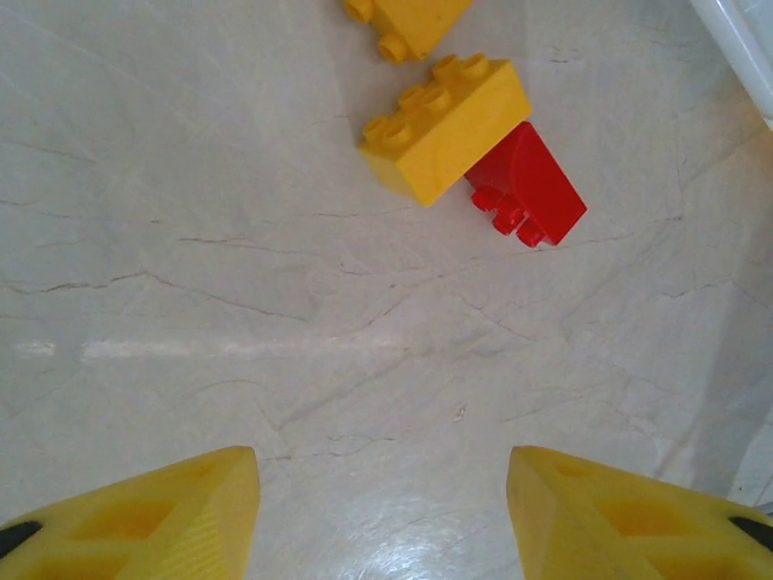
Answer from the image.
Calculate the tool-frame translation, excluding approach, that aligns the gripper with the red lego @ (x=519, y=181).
Shift 4.8 centimeters to the right and 3.5 centimeters up.

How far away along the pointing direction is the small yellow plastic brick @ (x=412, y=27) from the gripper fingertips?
9.5 centimeters in the pointing direction.

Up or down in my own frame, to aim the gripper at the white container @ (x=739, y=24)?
Move the gripper up.

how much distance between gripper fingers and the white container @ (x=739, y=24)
Close to 20.2 centimeters.

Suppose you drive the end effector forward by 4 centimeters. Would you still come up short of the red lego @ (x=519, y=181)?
yep

